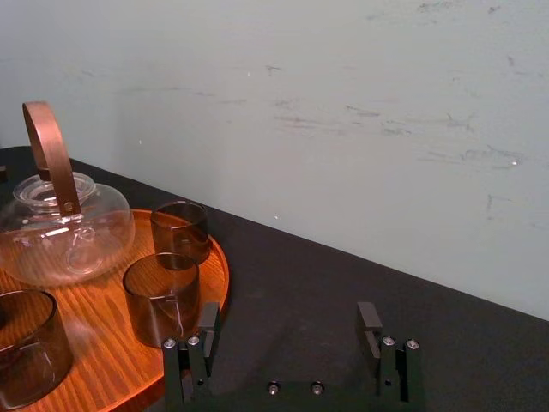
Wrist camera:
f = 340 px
Seen from the camera, the spot at pixel (527,136) lies at a depth of 318 mm.
Seen from the camera, the spot at pixel (242,366) lies at a depth of 290 mm.
Seen from the camera, the spot at pixel (421,152) lies at a depth of 372 mm.
Seen from the camera, the spot at pixel (343,92) lies at a depth of 392 mm.
Seen from the camera, the spot at pixel (347,361) lies at a depth of 297 mm.
Seen from the camera, the spot at pixel (85,142) lies at a depth of 720 mm.
Along the camera's viewing axis, the spot at pixel (241,372) is 284 mm out.
